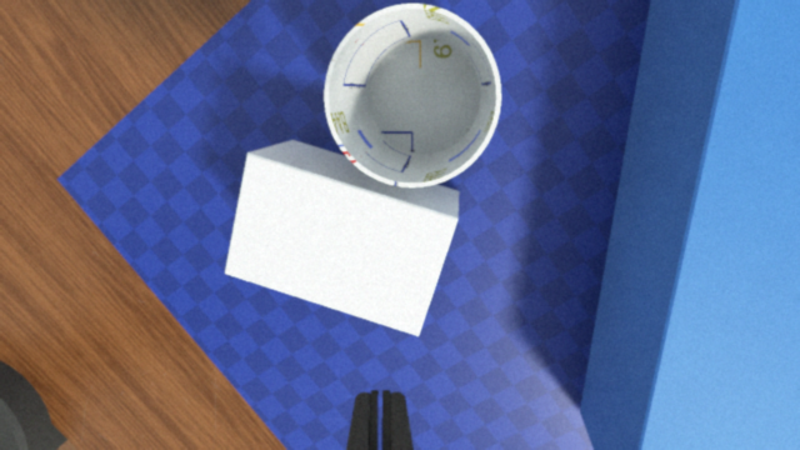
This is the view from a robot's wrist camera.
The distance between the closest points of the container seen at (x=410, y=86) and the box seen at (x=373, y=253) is 0.7 cm.
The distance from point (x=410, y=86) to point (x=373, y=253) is 7.6 cm.
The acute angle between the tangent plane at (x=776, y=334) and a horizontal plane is 0°.
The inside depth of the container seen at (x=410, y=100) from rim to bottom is 5.5 cm.
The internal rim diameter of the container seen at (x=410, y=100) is 5.5 cm.
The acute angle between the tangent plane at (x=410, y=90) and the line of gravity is 90°.
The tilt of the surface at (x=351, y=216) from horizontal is 0°.
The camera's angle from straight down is 17°.
